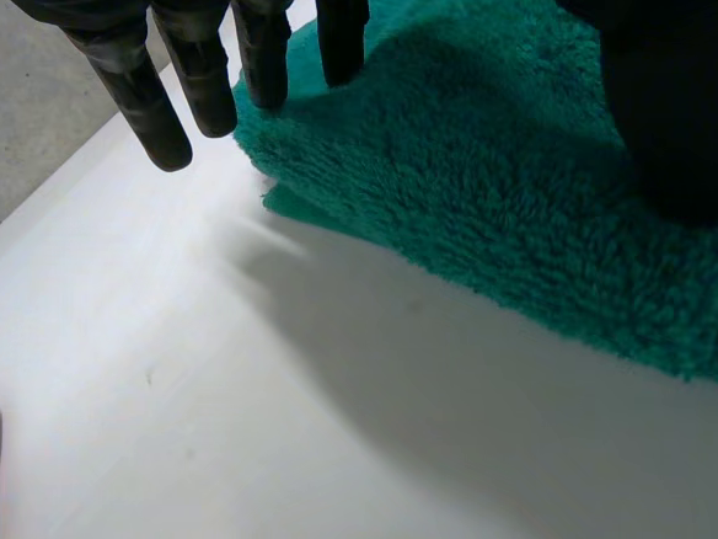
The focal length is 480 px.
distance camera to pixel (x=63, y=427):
19.3 cm
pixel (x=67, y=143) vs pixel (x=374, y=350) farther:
Pixel (x=67, y=143)
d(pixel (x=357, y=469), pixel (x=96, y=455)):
10.8 cm
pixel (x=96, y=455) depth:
17.0 cm
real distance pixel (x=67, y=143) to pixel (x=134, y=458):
55.3 cm
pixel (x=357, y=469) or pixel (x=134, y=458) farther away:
Pixel (x=134, y=458)
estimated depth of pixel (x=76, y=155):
57.5 cm
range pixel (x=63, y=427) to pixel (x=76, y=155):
48.3 cm
